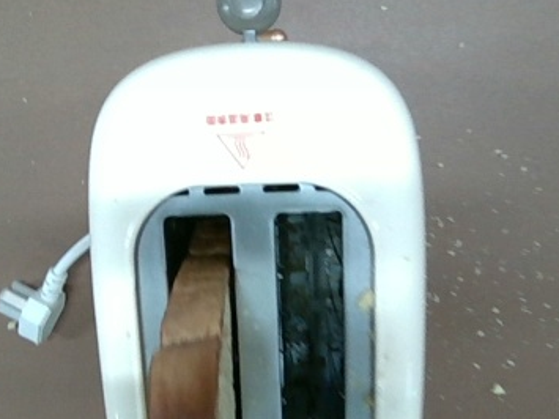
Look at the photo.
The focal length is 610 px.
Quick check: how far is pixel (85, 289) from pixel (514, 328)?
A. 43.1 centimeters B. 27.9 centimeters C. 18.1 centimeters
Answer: B. 27.9 centimeters
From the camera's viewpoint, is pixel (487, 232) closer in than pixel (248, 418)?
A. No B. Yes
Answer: A. No
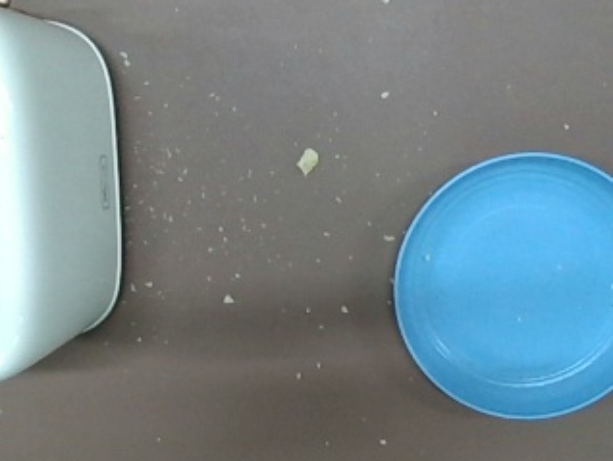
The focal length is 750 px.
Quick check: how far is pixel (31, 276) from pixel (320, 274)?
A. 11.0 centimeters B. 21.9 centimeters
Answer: B. 21.9 centimeters
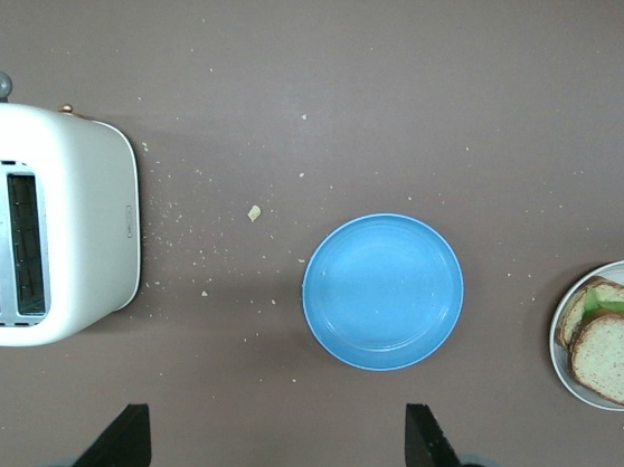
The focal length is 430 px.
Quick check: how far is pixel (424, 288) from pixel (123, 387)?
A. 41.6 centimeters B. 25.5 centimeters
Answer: A. 41.6 centimeters
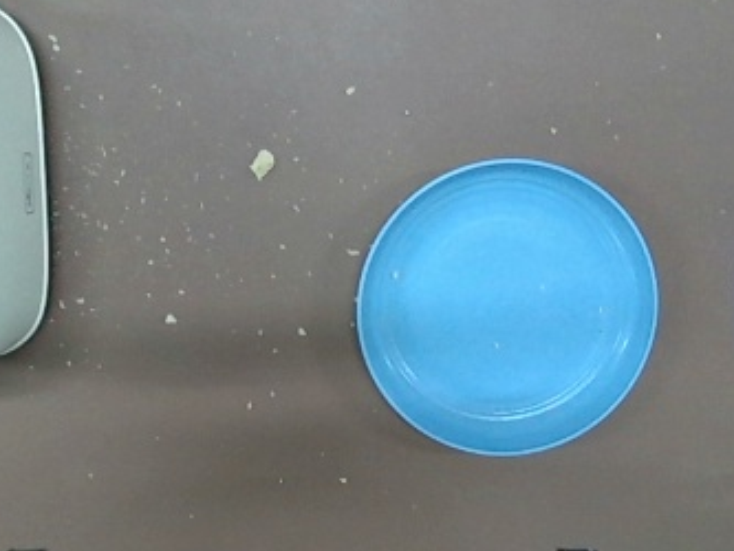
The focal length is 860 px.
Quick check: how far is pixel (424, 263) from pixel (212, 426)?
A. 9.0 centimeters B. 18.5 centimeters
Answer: B. 18.5 centimeters
